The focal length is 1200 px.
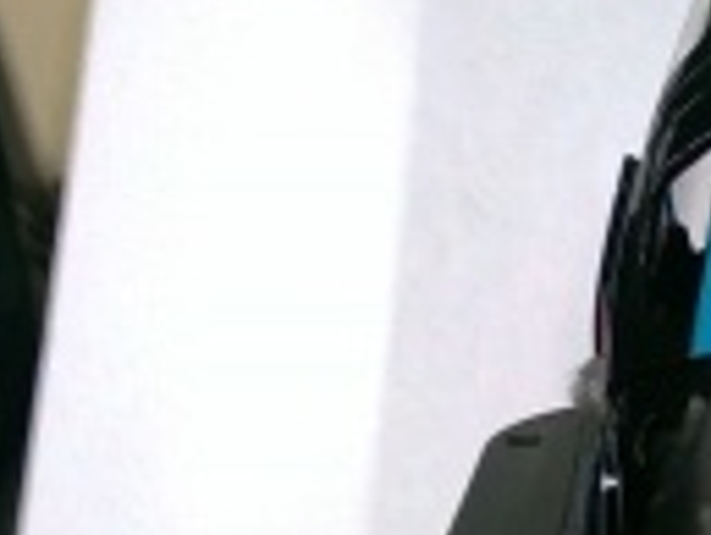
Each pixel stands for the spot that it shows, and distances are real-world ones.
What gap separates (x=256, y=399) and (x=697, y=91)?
81 mm

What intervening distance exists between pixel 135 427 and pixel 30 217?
0.493 ft

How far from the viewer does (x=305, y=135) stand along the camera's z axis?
16.6 centimetres

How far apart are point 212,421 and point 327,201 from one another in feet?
0.103

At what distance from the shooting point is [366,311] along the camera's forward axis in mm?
155

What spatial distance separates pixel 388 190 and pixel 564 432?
7.2cm

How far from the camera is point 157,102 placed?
0.172 m

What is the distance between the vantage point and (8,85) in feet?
1.000

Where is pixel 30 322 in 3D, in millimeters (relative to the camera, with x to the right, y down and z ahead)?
(-65, 13, 274)

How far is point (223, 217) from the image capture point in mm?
164

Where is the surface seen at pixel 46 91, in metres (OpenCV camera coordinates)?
(-0.066, -0.039, 0.305)

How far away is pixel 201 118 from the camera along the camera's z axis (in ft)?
0.557

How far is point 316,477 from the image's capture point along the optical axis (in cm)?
14.9

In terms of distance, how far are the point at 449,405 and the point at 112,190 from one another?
53 millimetres

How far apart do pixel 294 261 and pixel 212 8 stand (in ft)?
0.127

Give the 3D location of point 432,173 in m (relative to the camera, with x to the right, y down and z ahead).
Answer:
(0.011, -0.012, 0.160)

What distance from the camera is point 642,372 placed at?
0.292 ft

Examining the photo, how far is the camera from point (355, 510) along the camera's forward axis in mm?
146
